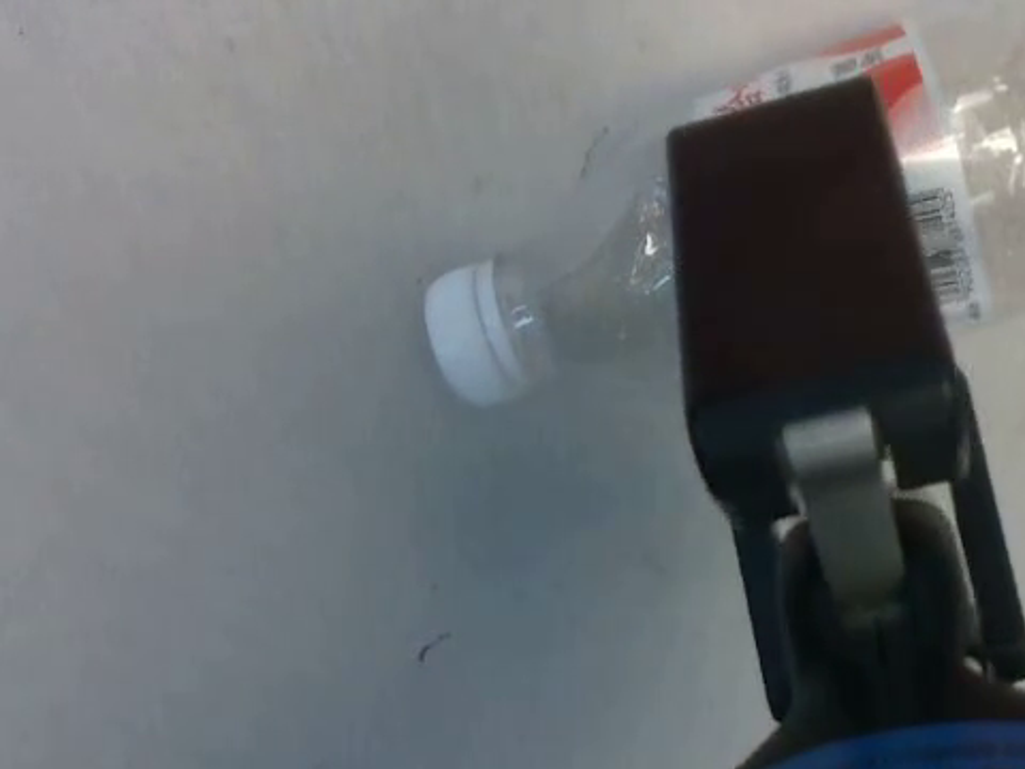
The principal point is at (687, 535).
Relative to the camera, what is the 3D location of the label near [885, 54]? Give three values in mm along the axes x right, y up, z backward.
(39, 96, -261)
